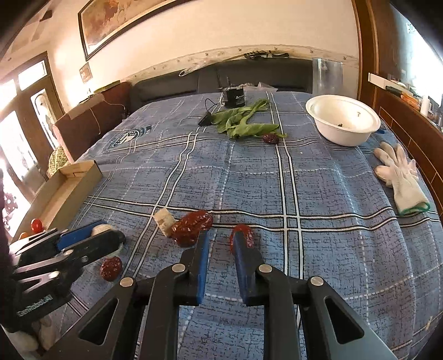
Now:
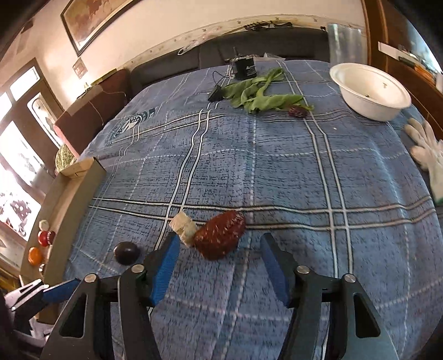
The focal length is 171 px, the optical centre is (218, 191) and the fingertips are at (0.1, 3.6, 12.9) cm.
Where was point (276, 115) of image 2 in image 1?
[252, 141]
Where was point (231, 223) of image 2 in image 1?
[200, 218]
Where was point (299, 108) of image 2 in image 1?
[273, 135]
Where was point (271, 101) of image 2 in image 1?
[250, 129]
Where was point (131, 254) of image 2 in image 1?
[118, 240]
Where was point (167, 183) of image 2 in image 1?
[155, 189]
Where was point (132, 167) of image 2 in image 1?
[127, 174]
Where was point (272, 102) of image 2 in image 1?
[251, 129]
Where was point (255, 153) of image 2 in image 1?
[229, 171]
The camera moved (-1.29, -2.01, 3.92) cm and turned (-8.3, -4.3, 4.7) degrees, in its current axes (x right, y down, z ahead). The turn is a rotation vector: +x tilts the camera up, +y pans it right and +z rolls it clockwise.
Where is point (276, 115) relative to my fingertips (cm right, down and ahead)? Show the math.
Same point in image 1: (252, 141)
Lens distortion: too large to triangulate
Depth by eye ≈ 20.9 cm
Right of the camera ≈ 7.9 cm
Down from the camera ≈ -10.4 cm
From the fingertips = (right, down, depth) - fingertips = (7.9, -10.4, 20.9) - (0.1, 3.6, 12.9) = (7.8, -14.0, 8.0) cm
Between the fingers? no
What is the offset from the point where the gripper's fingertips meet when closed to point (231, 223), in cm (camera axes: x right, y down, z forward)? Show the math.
Same point in image 1: (200, 218)
Lens distortion: small
Corrected for the turn = (200, 218) rotated by (8.3, 4.3, -4.7) degrees = (214, 194)
Shift in y = 194 - 223 = -29 px
Pixels from centre = 194 - 191 = 3 px
Depth = (focal length · move down - pixels from centre · move ahead) / shift = (171 · (-2.01) - 3 · 3.92) / (-29) = (-343.71 - 11.76) / (-29) = -355.47 / (-29) = 12.3 cm
Right of the camera = (x - centre x) · depth / focal length = (231 - 218) · 12.3 / 171 = 0.9 cm
Down from the camera = (y - centre y) · depth / focal length = (223 - 191) · 12.3 / 171 = 2.3 cm
From the fingertips = (right, down, depth) - fingertips = (0.9, 2.3, 12.3) - (0.1, 3.6, 12.9) = (0.8, -1.3, -0.6) cm
Between the fingers? maybe
